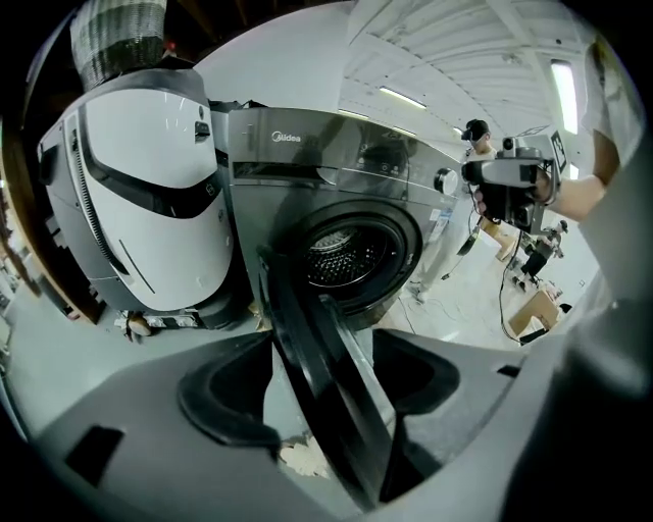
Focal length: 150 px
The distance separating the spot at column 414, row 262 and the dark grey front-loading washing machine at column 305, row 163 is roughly 487 millimetres.
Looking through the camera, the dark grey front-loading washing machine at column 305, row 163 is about 249 millimetres away.
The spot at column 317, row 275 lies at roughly 646 millimetres from the camera.
